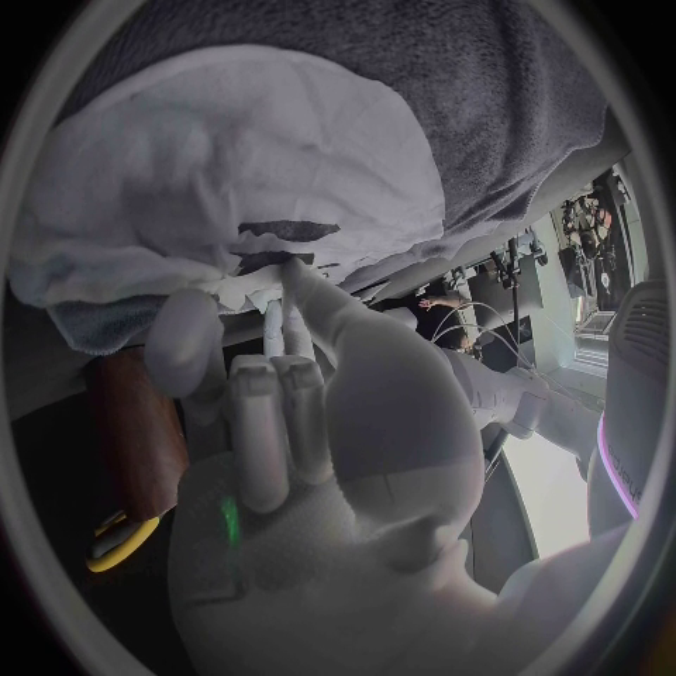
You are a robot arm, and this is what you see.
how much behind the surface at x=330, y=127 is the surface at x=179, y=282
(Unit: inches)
1.1 in

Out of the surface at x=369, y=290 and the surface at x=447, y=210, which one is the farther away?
the surface at x=369, y=290

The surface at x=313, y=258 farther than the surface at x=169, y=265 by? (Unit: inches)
2.6 in

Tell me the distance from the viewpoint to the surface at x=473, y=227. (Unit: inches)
6.0 in

